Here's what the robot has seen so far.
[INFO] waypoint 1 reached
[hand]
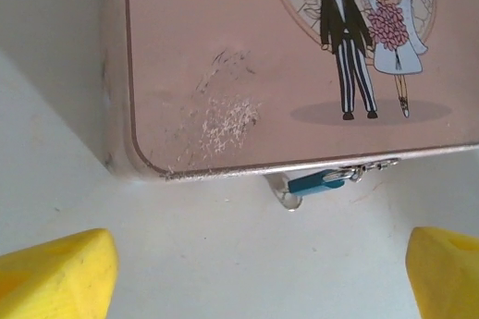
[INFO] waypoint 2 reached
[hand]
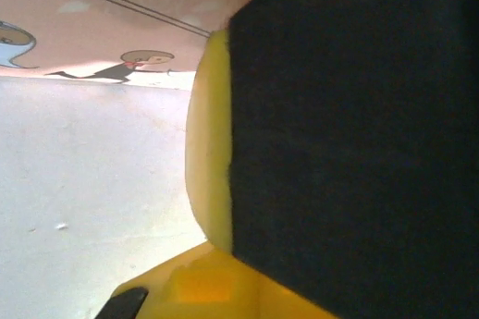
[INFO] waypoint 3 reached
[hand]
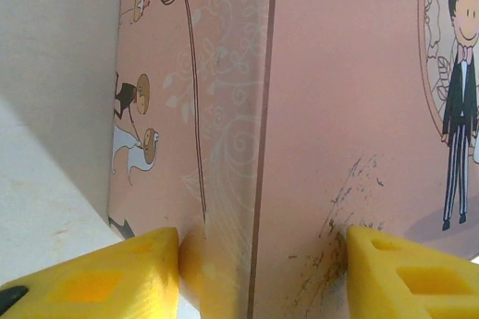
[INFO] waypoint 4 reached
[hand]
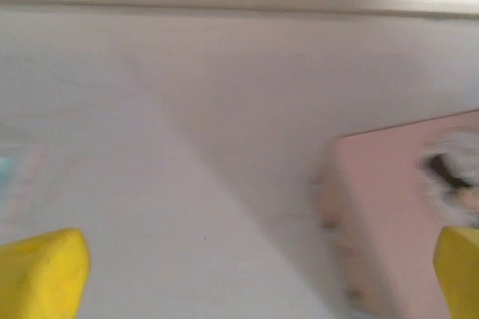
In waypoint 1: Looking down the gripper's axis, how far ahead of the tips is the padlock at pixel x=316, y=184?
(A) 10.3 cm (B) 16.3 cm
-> (A)
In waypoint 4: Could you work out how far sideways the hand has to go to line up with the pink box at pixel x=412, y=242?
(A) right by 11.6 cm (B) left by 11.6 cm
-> (A)
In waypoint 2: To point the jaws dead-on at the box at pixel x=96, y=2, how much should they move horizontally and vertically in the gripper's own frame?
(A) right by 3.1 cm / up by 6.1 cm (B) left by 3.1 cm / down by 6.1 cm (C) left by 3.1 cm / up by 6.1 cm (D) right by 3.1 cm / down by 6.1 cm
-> (C)
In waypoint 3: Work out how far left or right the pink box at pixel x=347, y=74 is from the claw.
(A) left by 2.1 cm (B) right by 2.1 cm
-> (B)
